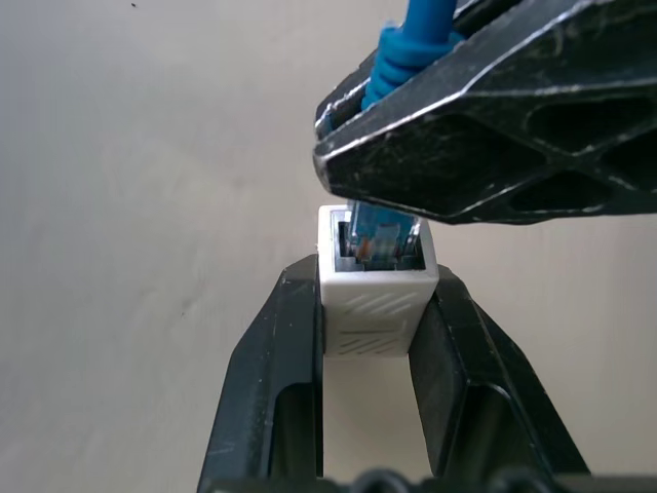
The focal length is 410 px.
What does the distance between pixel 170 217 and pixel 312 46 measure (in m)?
0.070

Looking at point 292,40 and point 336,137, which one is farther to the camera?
point 292,40

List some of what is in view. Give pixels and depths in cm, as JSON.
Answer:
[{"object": "tiny white plastic coupler block", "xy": [374, 297], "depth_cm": 7.3}]

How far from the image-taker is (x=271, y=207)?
0.106 meters

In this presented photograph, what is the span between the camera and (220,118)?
0.109 m

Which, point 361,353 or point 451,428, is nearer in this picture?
point 451,428

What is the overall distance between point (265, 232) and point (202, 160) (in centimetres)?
2.6

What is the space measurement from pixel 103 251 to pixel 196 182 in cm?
2.8

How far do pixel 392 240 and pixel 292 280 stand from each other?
2.1 centimetres

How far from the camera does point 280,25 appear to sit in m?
0.125

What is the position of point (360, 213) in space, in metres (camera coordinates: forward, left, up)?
(0.067, -0.005, 0.006)

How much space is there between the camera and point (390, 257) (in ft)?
0.241

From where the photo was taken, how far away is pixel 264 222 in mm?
105

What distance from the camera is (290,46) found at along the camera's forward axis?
124mm

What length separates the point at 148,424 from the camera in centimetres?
8.9

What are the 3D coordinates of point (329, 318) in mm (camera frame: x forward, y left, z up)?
(79, 0, -14)

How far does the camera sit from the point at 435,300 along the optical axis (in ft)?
0.242
